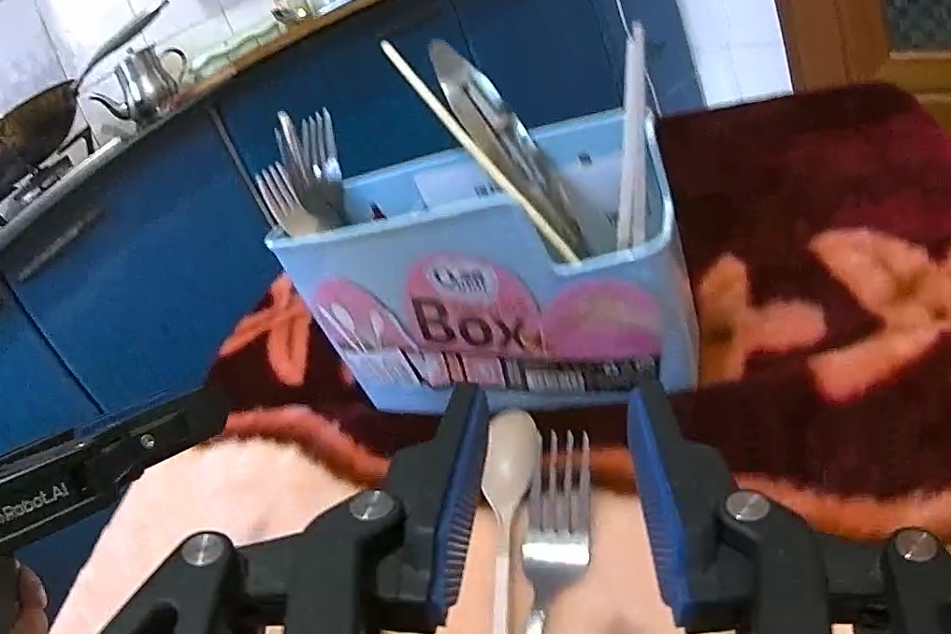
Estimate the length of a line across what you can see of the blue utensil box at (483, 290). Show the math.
Real size ≈ 12.9 cm
Endpoints: (454, 150), (508, 407)
Size in pixels = sqrt((508 - 454)^2 + (407 - 150)^2) = 263 px
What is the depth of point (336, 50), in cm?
80.0
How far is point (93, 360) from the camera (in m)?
0.579
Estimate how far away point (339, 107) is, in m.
0.824
